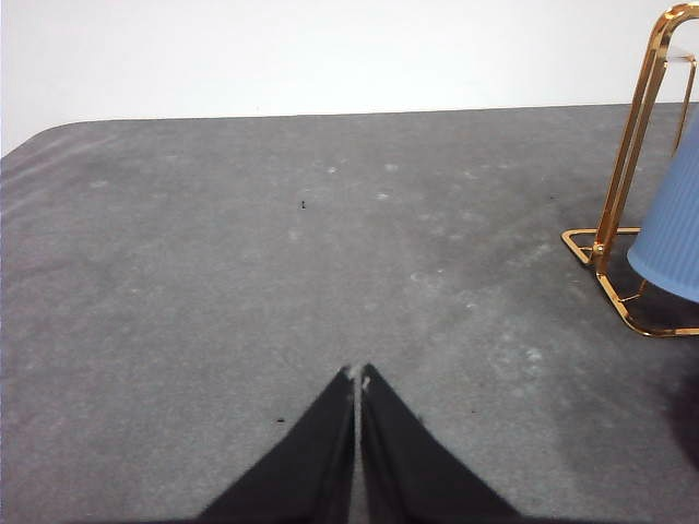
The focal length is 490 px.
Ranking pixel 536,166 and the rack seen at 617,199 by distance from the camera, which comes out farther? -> pixel 536,166
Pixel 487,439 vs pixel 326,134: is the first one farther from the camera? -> Nope.
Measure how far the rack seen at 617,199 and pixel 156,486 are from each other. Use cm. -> 32.3
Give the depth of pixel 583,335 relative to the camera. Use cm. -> 31.1
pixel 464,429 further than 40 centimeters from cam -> Nope.
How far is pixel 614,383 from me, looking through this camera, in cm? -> 27.9
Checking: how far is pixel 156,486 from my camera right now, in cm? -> 23.0
